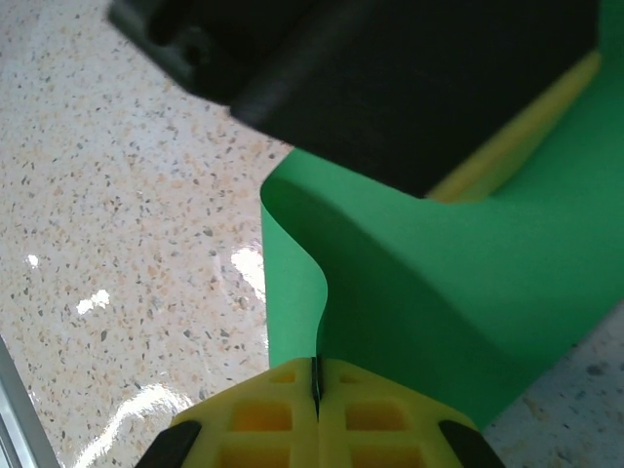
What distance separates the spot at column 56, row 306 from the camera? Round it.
0.18 m.

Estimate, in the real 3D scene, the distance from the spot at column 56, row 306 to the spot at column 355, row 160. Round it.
0.18 m.

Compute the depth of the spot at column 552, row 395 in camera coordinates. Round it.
0.09 m.

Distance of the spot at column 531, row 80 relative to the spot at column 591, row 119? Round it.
0.04 m.

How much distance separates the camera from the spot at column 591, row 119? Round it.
0.09 m.

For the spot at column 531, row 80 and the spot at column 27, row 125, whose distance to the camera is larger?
The spot at column 27, row 125.

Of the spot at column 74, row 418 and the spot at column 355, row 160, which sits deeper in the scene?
The spot at column 74, row 418.

